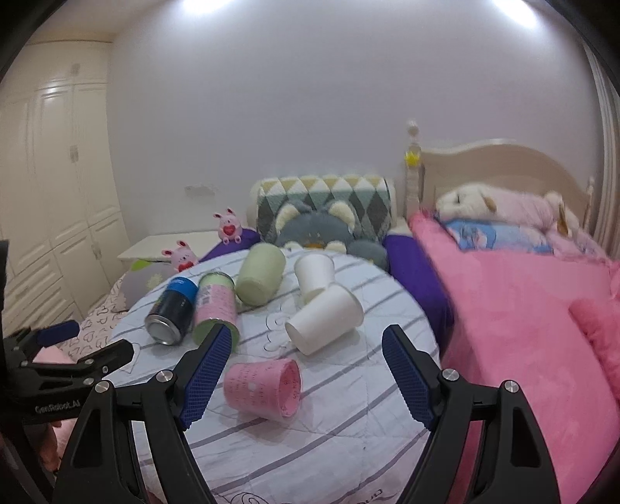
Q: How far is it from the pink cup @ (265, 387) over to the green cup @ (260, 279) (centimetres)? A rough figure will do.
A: Close to 21 cm.
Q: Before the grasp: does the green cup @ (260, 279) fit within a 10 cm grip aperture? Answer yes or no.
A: yes
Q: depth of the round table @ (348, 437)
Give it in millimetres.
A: About 189 mm from the camera.
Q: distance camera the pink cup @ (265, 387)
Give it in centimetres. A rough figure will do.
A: Somewhere near 20 cm.
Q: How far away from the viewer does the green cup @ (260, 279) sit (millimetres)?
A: That's 386 mm.
